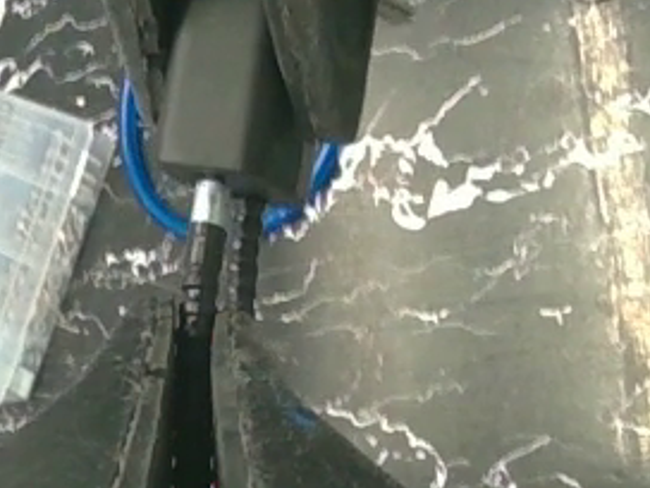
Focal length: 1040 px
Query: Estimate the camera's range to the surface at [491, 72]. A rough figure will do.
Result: 23 inches
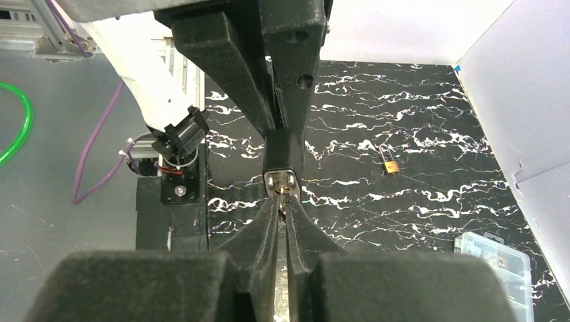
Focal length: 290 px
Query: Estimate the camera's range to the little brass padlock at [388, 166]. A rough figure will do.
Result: 26 inches
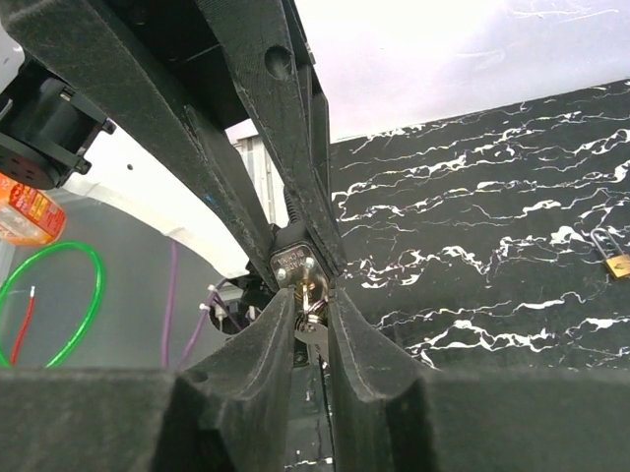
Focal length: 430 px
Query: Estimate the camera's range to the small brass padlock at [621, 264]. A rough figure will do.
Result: 21 inches
